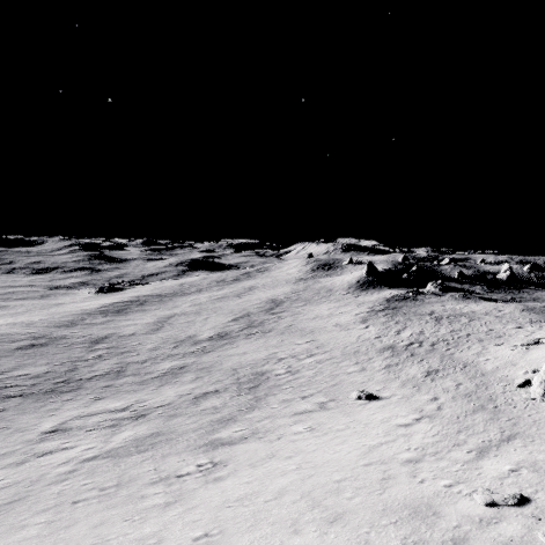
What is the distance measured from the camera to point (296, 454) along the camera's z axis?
1651cm

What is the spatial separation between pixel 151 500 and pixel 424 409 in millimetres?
15583

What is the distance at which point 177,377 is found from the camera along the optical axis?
33273 millimetres

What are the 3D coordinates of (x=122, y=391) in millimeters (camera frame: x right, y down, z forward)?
(-12626, 10195, 29851)

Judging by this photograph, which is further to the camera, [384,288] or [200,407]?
[384,288]

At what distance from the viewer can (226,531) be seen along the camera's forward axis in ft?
34.8

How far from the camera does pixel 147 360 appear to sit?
38660 mm

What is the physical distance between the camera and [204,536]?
1048cm

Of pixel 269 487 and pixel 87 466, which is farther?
pixel 87 466

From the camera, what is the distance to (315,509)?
37.2 ft

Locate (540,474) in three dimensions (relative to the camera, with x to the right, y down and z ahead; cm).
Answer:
(912, 699, 1228)

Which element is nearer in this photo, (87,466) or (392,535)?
(392,535)

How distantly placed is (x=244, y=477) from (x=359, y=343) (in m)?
26.4

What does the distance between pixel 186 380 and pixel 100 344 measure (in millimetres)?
18825

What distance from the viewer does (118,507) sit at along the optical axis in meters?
12.9

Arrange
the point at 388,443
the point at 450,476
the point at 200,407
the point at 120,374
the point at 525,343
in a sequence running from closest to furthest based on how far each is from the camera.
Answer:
1. the point at 450,476
2. the point at 388,443
3. the point at 200,407
4. the point at 525,343
5. the point at 120,374

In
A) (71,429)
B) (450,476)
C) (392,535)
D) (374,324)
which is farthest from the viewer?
(374,324)

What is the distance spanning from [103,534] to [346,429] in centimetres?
1246

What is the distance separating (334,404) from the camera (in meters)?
23.9

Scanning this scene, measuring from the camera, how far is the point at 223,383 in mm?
31308

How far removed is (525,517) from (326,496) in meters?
5.71

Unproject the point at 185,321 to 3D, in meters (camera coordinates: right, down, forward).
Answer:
(-14.04, 8.29, 58.68)

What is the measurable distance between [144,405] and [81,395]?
6.08 metres
